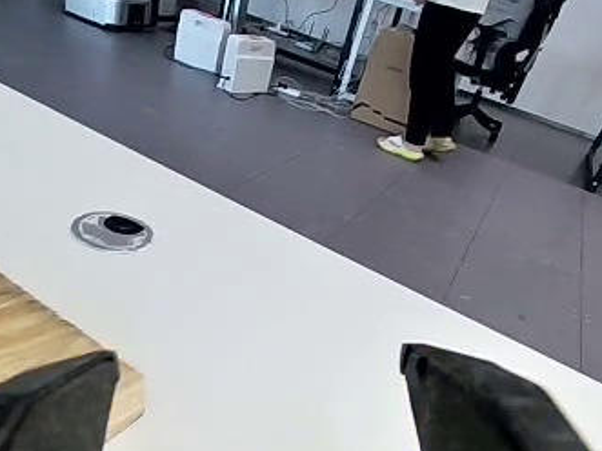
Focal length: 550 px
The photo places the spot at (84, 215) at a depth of 37.5 centimetres.
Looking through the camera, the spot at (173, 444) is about 23.3 centimetres away.
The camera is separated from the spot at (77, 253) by 33.6 centimetres.
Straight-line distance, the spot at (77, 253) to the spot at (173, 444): 15.3 centimetres.
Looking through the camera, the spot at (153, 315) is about 30.5 centimetres away.
